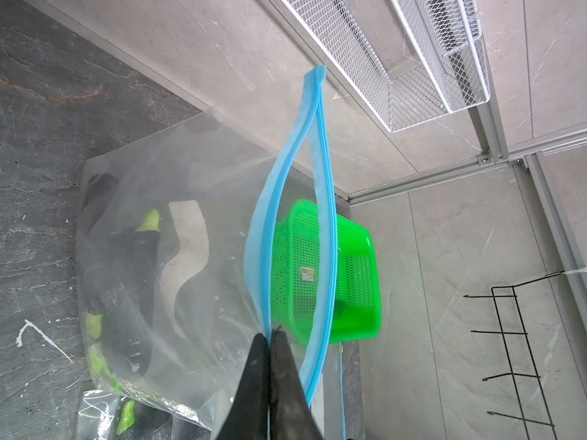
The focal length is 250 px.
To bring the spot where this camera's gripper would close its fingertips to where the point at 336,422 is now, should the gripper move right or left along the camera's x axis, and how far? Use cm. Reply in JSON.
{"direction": "right", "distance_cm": 10.9}

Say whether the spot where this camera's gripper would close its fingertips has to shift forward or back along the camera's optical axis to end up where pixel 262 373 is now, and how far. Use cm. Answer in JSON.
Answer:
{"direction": "back", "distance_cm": 2.4}

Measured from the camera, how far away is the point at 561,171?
63.7 centimetres

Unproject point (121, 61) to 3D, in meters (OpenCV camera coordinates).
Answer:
(-0.286, -0.248, 0.374)

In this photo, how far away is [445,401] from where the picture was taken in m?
0.686

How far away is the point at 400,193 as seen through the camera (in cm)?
87.4

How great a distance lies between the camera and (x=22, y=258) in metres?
0.253

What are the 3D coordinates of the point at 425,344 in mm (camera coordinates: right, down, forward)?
(364, 324, 740)

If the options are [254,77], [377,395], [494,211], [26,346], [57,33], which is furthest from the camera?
[377,395]

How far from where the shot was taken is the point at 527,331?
62.2 cm

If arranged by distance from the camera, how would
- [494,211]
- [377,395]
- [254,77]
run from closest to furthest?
1. [254,77]
2. [494,211]
3. [377,395]

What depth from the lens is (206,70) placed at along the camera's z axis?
1.443 feet

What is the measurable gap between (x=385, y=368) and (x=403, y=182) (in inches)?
21.46

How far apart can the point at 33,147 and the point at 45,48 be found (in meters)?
0.140

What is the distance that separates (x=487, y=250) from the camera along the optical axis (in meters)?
0.697

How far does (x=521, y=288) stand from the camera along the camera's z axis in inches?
25.29

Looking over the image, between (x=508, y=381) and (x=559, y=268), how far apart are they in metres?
0.263

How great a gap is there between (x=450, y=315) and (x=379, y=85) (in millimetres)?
610

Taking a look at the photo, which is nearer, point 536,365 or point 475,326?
point 536,365

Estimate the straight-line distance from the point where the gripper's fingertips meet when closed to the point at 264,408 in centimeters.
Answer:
3.1

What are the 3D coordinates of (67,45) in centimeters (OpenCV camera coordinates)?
(-32.8, -23.7, 31.8)

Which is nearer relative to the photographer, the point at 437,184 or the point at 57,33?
the point at 57,33

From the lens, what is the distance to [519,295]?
0.642 m

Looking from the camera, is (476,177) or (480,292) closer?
(480,292)

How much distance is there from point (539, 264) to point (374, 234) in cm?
39.5

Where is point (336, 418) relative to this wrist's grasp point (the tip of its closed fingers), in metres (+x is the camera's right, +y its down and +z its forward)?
(0.109, 0.401, 0.526)
